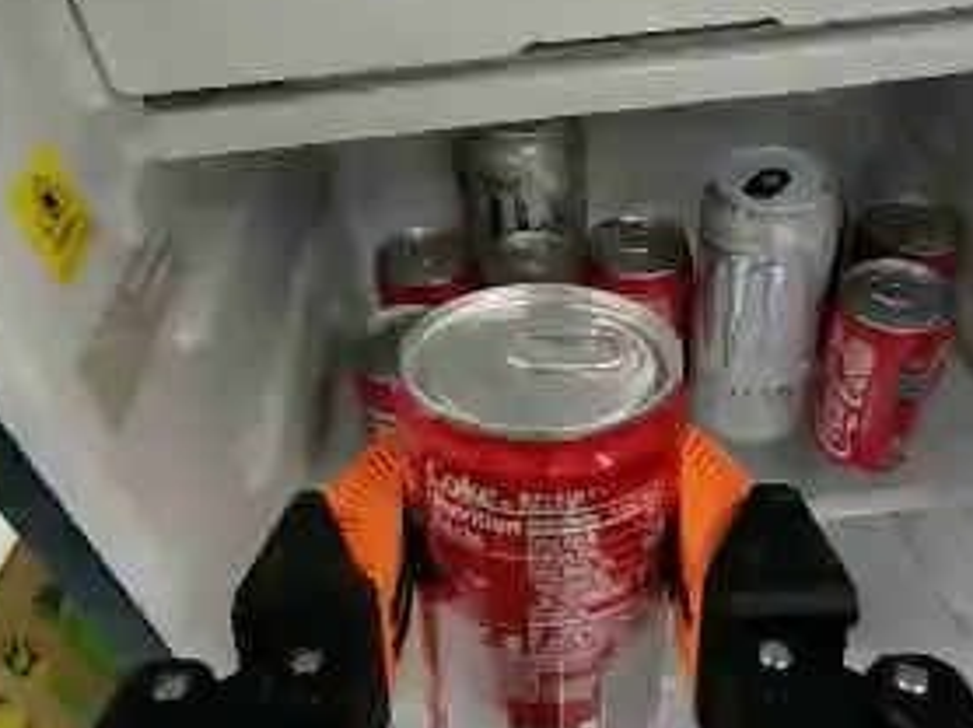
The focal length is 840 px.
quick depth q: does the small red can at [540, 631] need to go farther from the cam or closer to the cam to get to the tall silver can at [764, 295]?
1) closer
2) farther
2
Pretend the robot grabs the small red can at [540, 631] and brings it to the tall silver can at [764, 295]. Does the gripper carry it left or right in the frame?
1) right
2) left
1
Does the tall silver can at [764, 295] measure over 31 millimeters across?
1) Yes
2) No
1
